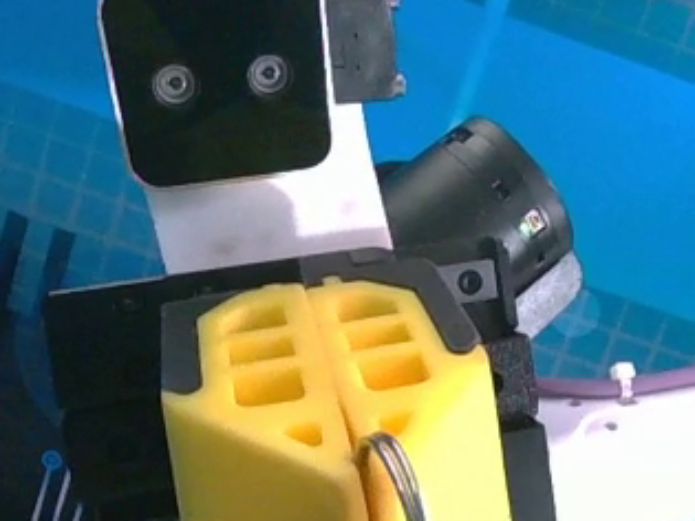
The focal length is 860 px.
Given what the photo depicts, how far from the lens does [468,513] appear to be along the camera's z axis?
12.1cm

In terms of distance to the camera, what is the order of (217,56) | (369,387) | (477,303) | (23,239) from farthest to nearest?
1. (23,239)
2. (477,303)
3. (217,56)
4. (369,387)

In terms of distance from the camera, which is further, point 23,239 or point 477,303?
point 23,239

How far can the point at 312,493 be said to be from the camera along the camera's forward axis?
0.110 meters

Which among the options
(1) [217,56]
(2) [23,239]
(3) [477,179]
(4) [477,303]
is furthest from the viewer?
(2) [23,239]

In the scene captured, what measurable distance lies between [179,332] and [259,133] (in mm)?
48

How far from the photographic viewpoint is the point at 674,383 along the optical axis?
0.329 metres

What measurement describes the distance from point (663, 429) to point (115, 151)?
1.858 feet

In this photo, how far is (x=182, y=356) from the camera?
14.1cm

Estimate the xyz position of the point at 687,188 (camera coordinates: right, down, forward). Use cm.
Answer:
(28.7, -6.1, 70.2)

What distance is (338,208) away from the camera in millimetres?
197

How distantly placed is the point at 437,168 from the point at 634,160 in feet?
1.586

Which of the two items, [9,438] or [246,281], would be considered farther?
[9,438]

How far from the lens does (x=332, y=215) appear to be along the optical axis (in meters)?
0.197

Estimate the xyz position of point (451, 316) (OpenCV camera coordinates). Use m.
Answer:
(0.018, 0.010, 0.146)

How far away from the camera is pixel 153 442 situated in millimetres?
181

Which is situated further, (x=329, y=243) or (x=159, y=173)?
(x=329, y=243)

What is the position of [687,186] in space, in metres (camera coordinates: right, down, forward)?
(0.287, -0.063, 0.702)

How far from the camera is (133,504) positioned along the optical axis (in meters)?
0.181

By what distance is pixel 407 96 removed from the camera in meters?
0.717

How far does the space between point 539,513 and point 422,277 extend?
0.216 ft

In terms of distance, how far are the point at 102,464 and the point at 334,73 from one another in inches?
3.68

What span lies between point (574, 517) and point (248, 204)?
0.182 m
